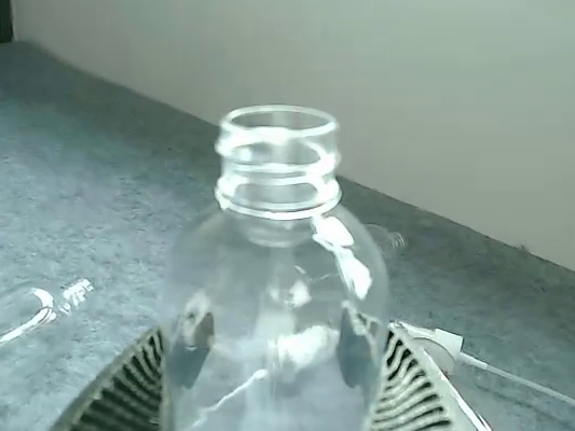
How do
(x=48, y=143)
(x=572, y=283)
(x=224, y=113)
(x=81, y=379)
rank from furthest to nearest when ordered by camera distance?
(x=224, y=113), (x=48, y=143), (x=572, y=283), (x=81, y=379)

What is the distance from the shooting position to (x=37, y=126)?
48.1 centimetres

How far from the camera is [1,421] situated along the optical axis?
0.720ft

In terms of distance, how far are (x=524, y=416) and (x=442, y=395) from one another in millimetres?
233

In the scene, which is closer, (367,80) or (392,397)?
(392,397)

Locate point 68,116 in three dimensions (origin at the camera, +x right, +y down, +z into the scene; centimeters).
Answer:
(-23.1, -10.4, 51.5)

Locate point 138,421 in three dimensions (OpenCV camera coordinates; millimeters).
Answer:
(-27, 38, 89)

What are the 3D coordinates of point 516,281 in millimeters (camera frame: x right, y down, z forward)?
(185, 54, 397)

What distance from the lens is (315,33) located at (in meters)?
0.47

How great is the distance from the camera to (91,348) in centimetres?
26.5

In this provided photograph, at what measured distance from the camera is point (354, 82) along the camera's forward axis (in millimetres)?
469

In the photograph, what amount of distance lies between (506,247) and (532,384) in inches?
6.52

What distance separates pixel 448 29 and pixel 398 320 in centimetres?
24.7

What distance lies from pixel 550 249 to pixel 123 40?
0.51m

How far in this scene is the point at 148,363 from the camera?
0.10 m

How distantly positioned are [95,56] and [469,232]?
0.49 metres

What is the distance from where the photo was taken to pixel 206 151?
506mm

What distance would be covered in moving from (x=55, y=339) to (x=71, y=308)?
25 mm

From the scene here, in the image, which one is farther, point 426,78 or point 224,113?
point 224,113

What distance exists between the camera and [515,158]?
0.42m

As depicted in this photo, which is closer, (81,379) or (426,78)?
(81,379)

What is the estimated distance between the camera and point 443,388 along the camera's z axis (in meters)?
0.09

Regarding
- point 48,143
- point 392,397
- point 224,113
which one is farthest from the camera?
point 224,113
